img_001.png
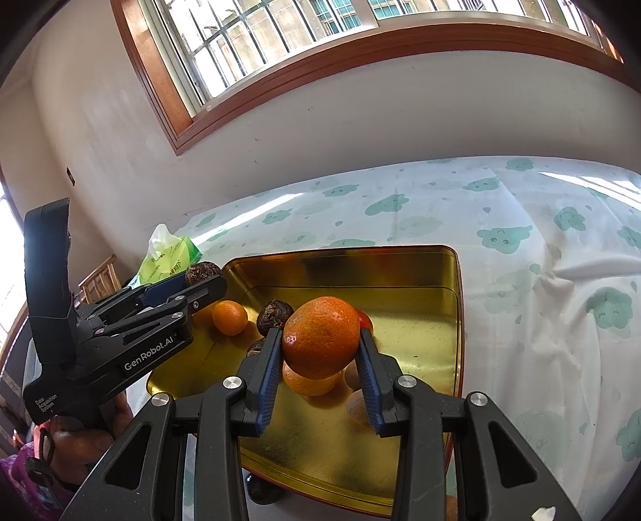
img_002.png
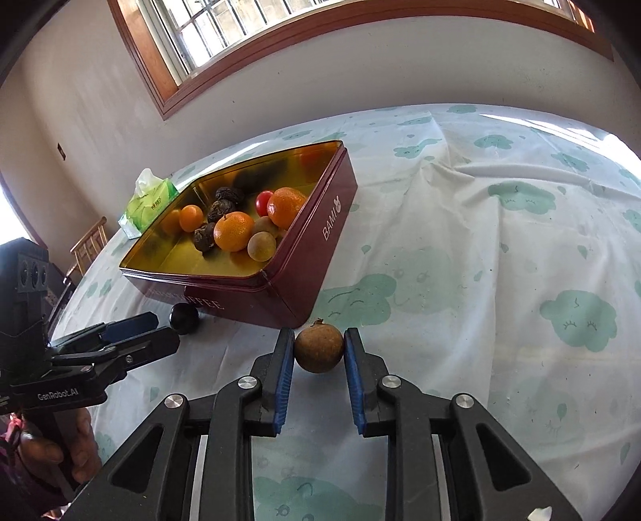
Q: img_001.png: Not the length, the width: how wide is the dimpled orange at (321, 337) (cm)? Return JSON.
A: {"result_cm": 3.5}
